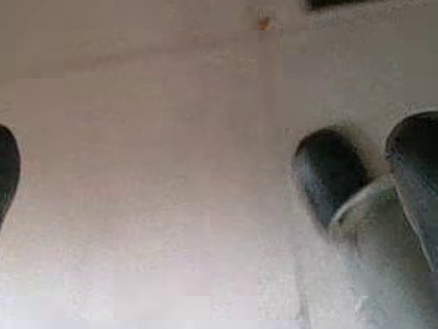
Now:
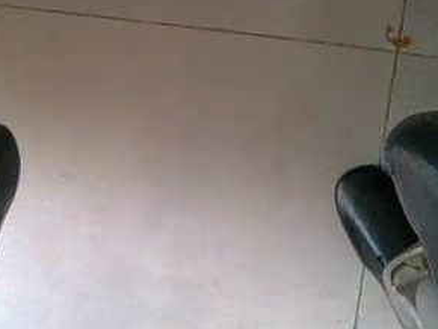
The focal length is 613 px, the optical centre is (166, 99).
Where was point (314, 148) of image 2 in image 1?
[214, 148]
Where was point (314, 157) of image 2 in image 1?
[217, 157]
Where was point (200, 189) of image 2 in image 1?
[118, 222]
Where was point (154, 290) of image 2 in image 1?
out of view
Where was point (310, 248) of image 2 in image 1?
[240, 244]
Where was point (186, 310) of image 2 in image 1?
out of view
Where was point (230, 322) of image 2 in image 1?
out of view
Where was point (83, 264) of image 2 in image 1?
out of view
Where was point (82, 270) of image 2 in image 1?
out of view
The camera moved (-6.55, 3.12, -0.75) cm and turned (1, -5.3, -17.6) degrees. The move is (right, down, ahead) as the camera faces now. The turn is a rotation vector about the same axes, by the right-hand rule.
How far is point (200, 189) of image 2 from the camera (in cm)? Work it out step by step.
In image 1: (118, 222)
Lens distortion: small
Corrected for the turn = (118, 222) rotated by (-1, 5.3, 17.6) degrees = (137, 221)
Parallax in x = 137 - 200 = -63 px
Pixels from centre = 137 - 166 = -29 px
Depth = (focal length * move right - pixels from centre * move ahead) / parallax = (613 * (-6.55) - (-29) * (-0.75)) / (-63) = (-4015.15 - 21.75) / (-63) = -4036.9 / (-63) = 64.1 cm
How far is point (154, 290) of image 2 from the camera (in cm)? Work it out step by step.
In image 1: out of view, so can't triangulate
Depth by eye: about 64.6 cm
